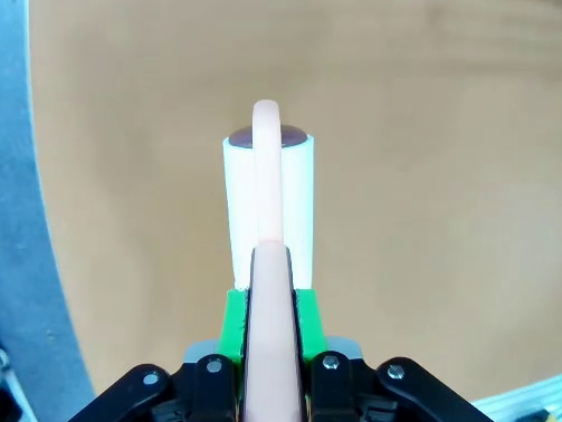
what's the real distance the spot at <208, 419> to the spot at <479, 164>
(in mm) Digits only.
377
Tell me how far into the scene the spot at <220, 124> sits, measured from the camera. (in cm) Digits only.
34.8
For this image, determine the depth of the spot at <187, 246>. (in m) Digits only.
0.376
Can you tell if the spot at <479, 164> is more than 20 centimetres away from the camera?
yes
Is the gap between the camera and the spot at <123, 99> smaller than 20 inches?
yes
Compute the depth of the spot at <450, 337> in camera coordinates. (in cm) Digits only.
43.0
